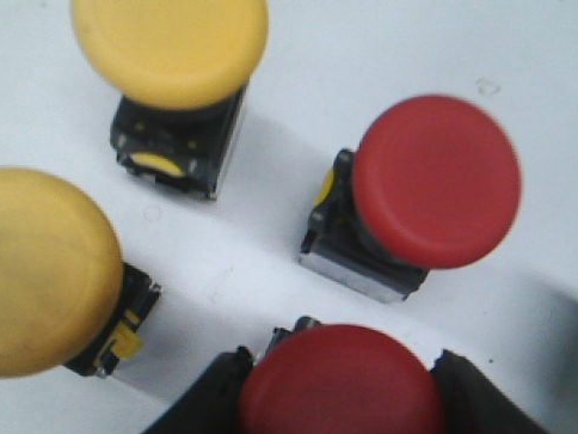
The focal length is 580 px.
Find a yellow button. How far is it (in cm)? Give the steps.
Location: (38, 250)
Endpoints: (40, 172), (40, 370)
Size in the image = 370 - 172 = 198 px
Actual size ≈ 3.7 cm
Distance = focal length * actual size / size in the image = 580 * 3.7 / 198 = 10.8 cm
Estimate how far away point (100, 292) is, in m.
0.110
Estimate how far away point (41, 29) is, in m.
0.188
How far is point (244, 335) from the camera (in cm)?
18.8
